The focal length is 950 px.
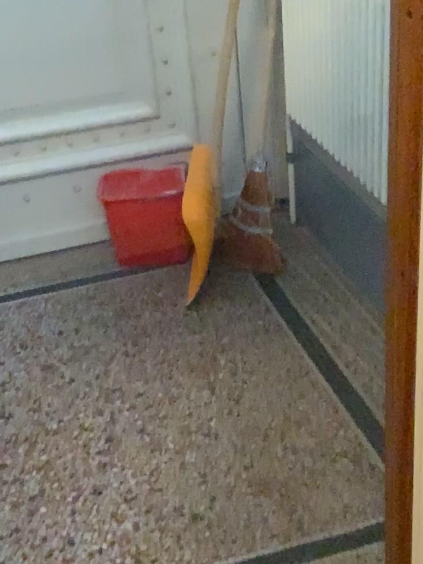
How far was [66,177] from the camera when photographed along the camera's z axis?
3200 mm

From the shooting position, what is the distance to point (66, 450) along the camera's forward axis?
2356 millimetres

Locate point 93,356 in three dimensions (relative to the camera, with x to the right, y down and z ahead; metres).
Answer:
(-0.34, 0.22, 2.73)

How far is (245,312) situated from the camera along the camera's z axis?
114 inches

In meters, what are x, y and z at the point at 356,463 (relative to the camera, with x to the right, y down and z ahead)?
(0.34, 0.43, 2.21)

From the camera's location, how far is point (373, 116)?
2547mm

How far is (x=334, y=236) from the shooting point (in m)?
2.99

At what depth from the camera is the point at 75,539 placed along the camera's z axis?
2.08 metres

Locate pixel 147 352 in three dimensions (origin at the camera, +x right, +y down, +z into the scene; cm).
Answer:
(-19, 20, 273)

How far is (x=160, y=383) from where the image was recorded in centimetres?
258

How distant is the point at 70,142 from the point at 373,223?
1.07m

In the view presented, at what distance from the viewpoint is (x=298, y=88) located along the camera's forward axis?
2.91m

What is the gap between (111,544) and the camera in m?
2.06
